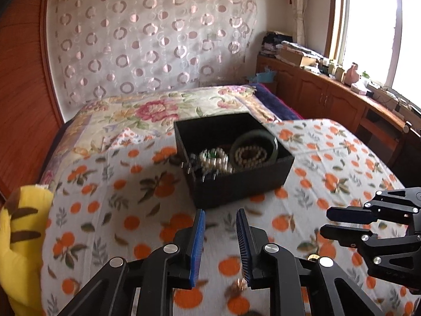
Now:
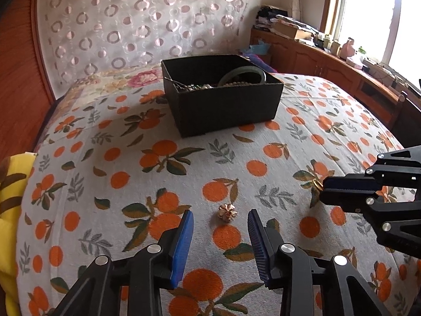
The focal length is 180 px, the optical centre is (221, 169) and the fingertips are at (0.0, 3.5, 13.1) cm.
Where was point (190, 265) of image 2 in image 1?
out of view
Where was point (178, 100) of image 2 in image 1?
[195, 185]
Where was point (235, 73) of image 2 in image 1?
[247, 137]
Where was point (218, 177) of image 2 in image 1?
[231, 254]
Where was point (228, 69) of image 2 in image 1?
[240, 131]
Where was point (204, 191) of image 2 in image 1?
[219, 266]
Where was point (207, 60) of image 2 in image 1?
[219, 120]
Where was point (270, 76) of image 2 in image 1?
[283, 145]
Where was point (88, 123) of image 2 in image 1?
[102, 180]
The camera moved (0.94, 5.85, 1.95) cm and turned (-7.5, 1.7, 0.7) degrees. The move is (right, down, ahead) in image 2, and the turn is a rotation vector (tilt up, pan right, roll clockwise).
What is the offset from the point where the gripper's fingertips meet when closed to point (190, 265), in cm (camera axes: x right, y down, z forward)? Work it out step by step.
In image 1: out of view, so can't triangulate
Estimated depth ≈ 11.5 cm
Right of the camera ≈ -2.2 cm
Down from the camera ≈ 6.9 cm
Offset = (right, down, depth) - fingertips = (-2.2, 6.9, 11.5) - (0.0, 3.5, 13.1) = (-2.2, 3.4, -1.6) cm
Between the fingers? no
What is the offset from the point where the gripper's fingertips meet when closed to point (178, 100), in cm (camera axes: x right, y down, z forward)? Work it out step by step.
In image 1: (195, 185)
Lens distortion: too large to triangulate
Estimated depth ≈ 15.8 cm
Right of the camera ≈ -4.0 cm
Down from the camera ≈ -6.5 cm
Offset = (right, down, depth) - fingertips = (-4.0, -6.5, 15.8) - (0.0, 3.5, 13.1) = (-4.0, -10.0, 2.7) cm
Between the fingers? no
